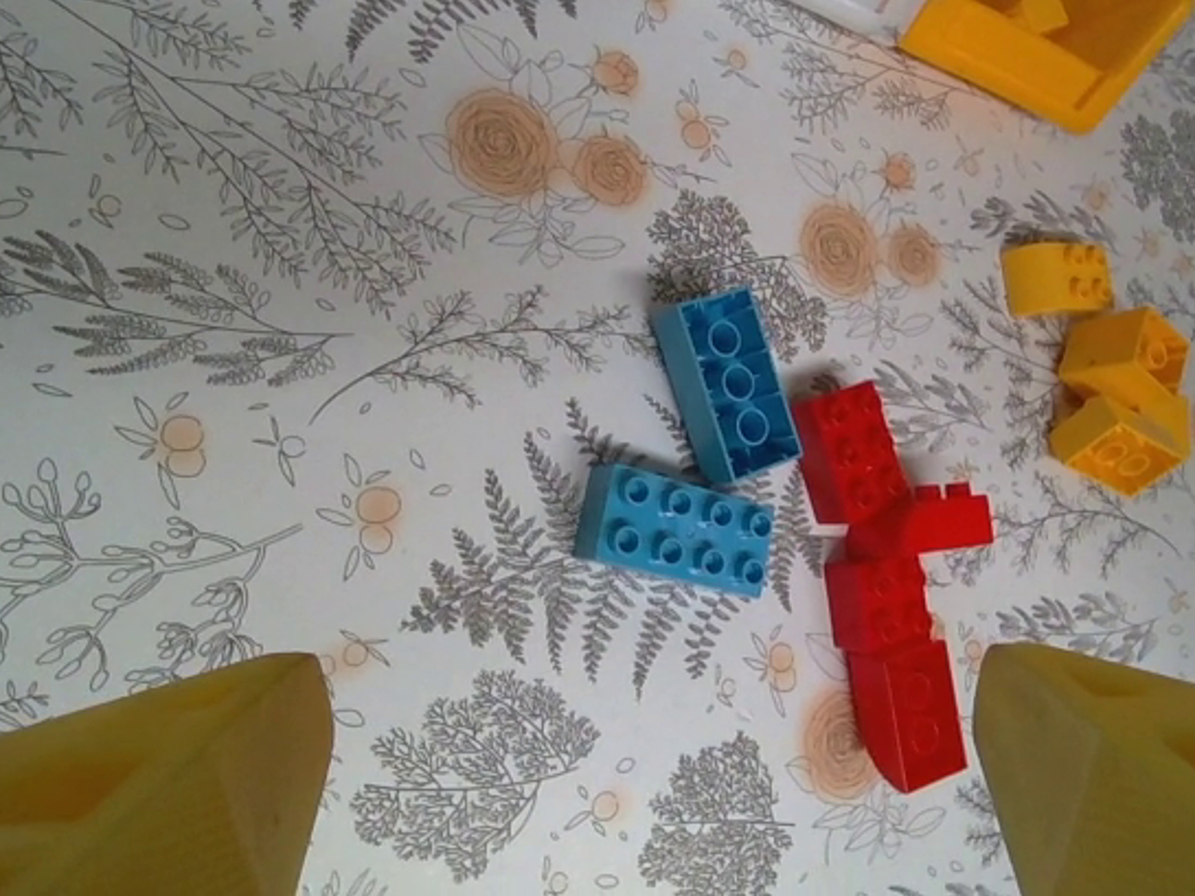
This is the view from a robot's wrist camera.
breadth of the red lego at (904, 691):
37 mm
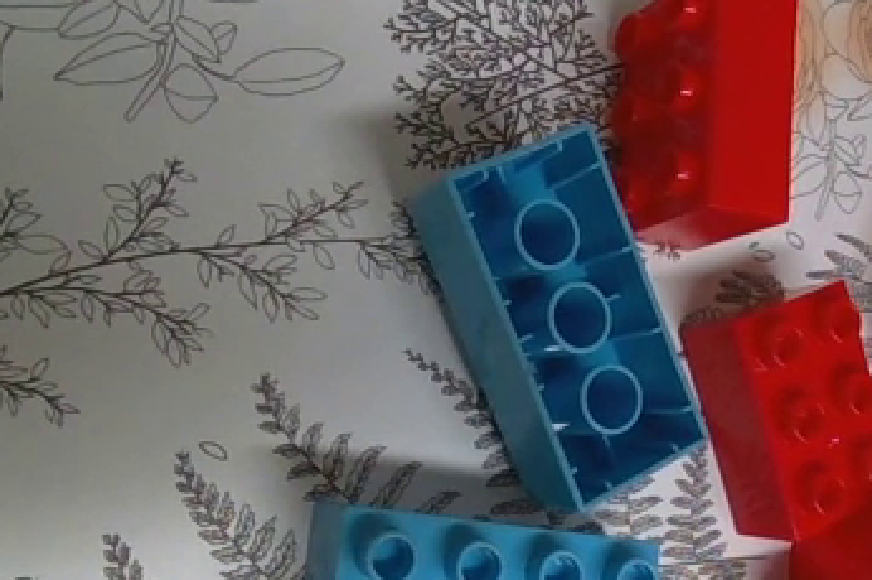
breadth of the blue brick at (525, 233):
37 mm
